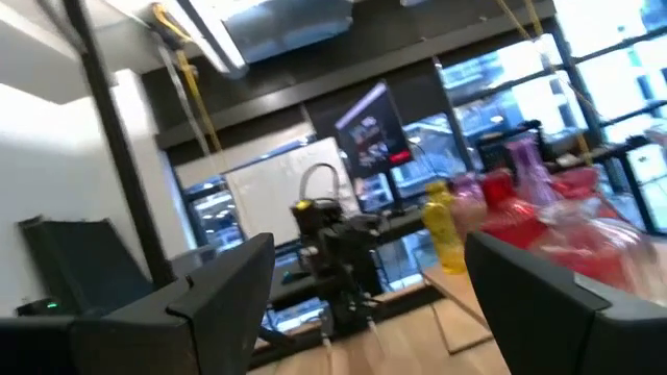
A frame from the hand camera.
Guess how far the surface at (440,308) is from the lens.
Roughly 0.728 metres
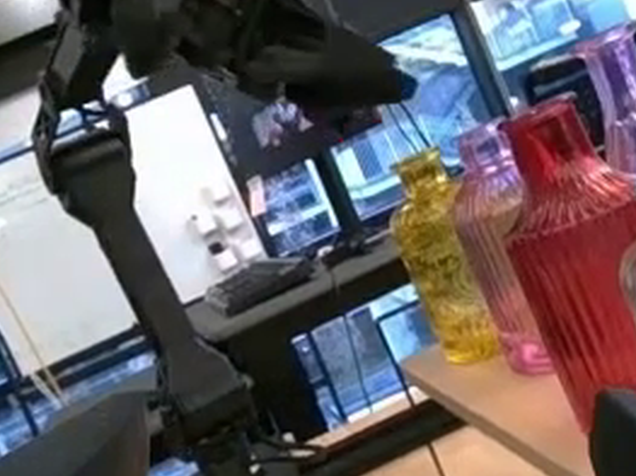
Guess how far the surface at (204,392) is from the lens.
Roughly 0.745 metres
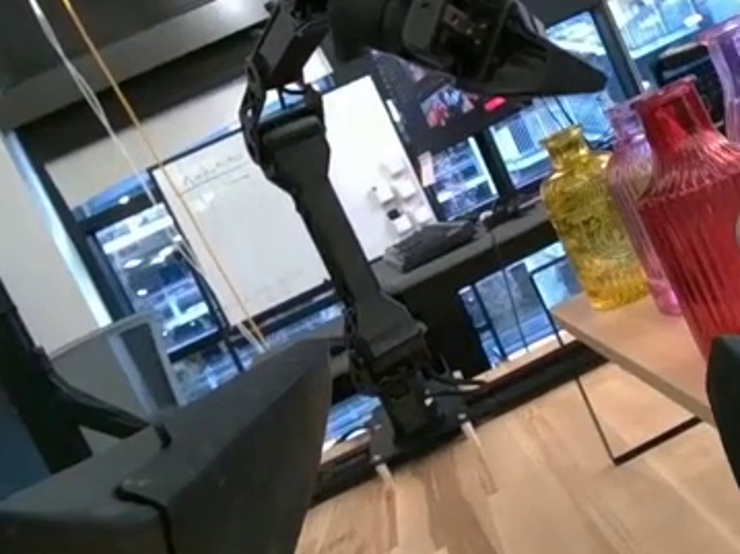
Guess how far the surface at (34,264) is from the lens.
Roughly 3.606 metres
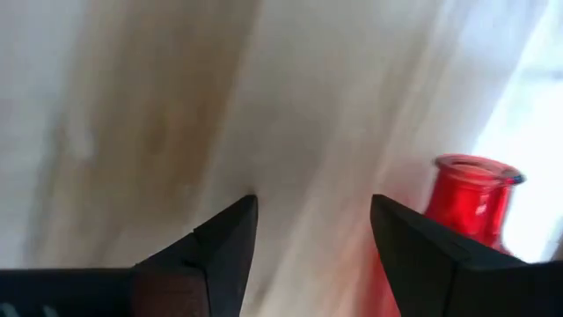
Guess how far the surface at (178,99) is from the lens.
Roughly 0.088 metres
